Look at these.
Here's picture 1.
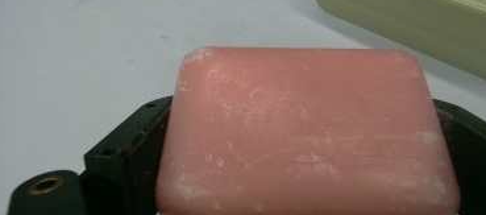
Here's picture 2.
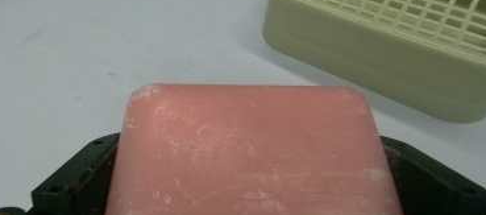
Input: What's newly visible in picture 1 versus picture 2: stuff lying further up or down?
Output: Down.
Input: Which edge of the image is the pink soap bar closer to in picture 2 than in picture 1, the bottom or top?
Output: Bottom.
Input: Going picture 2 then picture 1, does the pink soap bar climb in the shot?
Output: Yes.
